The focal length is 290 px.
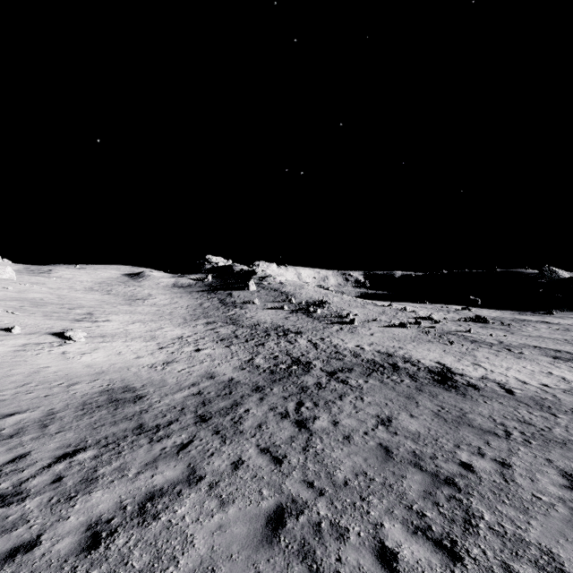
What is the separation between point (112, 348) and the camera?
22141 mm

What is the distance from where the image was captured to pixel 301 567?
430cm

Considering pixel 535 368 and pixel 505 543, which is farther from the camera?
pixel 535 368

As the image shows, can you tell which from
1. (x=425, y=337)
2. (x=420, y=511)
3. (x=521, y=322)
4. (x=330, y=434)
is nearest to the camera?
(x=420, y=511)

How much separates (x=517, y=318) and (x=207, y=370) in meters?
76.4

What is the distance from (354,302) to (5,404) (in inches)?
2643

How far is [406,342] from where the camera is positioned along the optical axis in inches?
1233

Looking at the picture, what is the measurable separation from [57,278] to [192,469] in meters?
81.5

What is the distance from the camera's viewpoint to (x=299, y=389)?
14.9 metres

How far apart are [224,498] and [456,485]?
5.12m

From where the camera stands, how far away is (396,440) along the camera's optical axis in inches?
348

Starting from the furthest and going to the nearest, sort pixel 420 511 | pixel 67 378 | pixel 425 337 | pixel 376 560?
1. pixel 425 337
2. pixel 67 378
3. pixel 420 511
4. pixel 376 560

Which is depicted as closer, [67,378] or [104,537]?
[104,537]

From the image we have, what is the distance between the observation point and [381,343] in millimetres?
30453

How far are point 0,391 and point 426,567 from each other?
54.7ft

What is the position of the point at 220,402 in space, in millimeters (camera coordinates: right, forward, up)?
(-2941, 12805, -5182)

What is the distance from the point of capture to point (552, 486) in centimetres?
643

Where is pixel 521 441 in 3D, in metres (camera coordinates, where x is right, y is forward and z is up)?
(7.16, 8.73, -4.73)

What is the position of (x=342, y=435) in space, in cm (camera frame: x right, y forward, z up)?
(179, 919, -478)

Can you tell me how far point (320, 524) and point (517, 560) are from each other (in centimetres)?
306

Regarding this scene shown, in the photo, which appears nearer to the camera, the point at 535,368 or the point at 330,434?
the point at 330,434

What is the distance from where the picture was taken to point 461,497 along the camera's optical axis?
6008 millimetres

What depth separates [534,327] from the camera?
51781 millimetres
